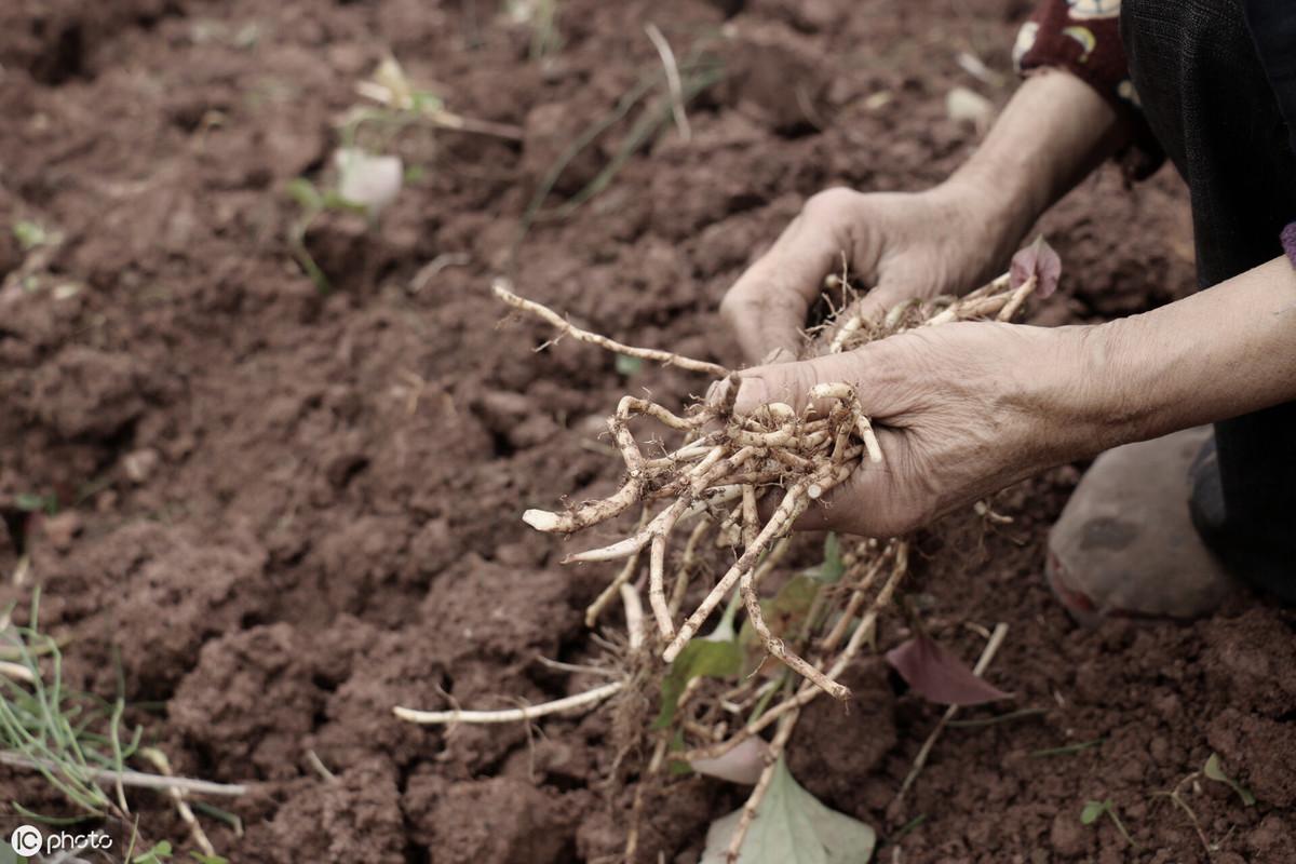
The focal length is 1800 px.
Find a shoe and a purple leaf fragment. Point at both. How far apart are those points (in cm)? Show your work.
Shoe: at (1135, 538), depth: about 81.1 cm
Purple leaf fragment: at (940, 674), depth: about 75.9 cm
Gap across the image: about 11.1 cm
Depth gap = 81.1 - 75.9 = 5.2 cm
Total distance = sqrt(gap across the image^2 + depth gap^2) = sqrt(11.1^2 + 5.2^2) = 12.3 cm
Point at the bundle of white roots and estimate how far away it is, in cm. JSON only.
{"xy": [743, 476], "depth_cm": 67.1}
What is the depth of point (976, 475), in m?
0.664
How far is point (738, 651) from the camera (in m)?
0.759
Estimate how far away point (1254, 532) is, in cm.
75.2
